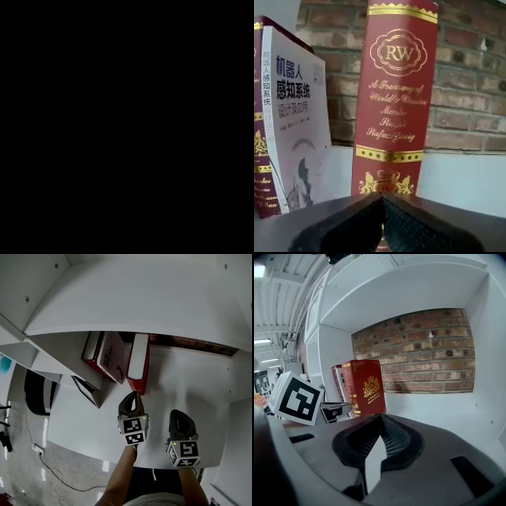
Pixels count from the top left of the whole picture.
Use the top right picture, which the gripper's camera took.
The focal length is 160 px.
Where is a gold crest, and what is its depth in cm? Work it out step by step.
Location: (389, 182)
Edge pixels: (359, 181), (410, 183)
Size in the image = sqrt((410 - 359)**2 + (183 - 181)**2) = 51 px
True size ~ 4.0 cm
Distance = focal length * true size / size in the image = 160 * 4.0 / 51 = 12.5 cm
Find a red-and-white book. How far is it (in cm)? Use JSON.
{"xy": [276, 120], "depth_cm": 14.6}
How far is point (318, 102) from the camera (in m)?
0.276
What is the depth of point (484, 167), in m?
0.379
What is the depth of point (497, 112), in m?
0.432
